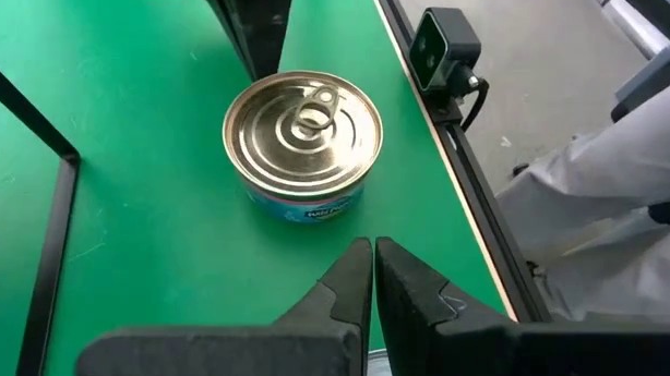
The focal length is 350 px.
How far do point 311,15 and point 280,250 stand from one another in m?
0.211

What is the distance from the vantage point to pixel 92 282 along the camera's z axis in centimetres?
18.3

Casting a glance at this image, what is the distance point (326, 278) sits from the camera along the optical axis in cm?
7.5

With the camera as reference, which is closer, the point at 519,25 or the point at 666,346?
the point at 666,346

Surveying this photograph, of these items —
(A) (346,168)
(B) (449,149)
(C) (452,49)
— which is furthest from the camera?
(B) (449,149)

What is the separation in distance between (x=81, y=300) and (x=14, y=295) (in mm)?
32

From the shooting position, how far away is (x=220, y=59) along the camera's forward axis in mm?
269

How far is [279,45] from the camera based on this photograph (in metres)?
0.204

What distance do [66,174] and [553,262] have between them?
109.8cm

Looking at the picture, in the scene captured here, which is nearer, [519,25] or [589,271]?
[589,271]

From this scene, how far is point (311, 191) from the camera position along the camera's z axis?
0.553 ft

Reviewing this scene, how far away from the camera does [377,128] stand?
0.616ft

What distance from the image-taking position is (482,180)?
0.235 metres

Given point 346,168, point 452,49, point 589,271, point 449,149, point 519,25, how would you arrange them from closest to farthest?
point 346,168 → point 452,49 → point 449,149 → point 589,271 → point 519,25

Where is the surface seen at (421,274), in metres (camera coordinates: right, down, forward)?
(0.019, 0.019, 0.078)

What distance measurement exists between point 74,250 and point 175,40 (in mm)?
171

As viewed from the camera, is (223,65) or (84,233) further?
(223,65)

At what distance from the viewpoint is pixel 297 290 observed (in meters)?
0.190

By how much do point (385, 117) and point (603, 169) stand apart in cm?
58.4

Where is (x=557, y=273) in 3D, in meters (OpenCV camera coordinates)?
(0.593, 0.227, 0.924)

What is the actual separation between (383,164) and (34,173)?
21.2 cm

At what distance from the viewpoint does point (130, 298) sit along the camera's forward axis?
0.594 feet

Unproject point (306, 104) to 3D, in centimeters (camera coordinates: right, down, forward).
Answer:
(-1.5, -4.5, 19.0)
